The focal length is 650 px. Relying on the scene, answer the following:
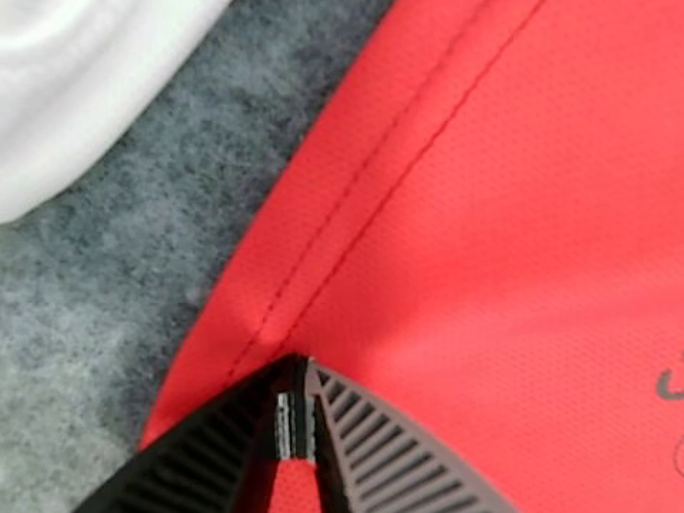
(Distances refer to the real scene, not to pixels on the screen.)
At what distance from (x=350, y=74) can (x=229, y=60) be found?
1.8cm

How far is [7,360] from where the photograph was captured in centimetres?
11.0

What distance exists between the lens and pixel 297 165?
0.099 metres

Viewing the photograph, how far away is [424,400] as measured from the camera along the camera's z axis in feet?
0.389

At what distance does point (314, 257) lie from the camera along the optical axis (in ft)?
0.345

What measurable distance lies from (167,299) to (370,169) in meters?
0.041

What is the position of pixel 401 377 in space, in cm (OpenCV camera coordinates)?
(1.1, 2.2, 11.6)

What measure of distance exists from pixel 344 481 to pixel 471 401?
4.2 cm

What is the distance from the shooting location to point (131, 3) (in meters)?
0.081

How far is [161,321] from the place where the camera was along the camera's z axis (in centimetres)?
11.0

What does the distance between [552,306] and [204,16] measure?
2.88 inches

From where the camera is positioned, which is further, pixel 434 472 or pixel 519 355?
pixel 519 355

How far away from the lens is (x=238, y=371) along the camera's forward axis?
0.115 m

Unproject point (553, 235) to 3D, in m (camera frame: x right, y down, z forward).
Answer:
(0.035, -0.004, 0.109)

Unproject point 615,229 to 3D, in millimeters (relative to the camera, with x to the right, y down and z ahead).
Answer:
(45, -4, 110)

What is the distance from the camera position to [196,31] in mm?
88

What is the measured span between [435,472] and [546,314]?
41 mm

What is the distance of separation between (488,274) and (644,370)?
37 mm

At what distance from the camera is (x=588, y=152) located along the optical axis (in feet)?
0.348
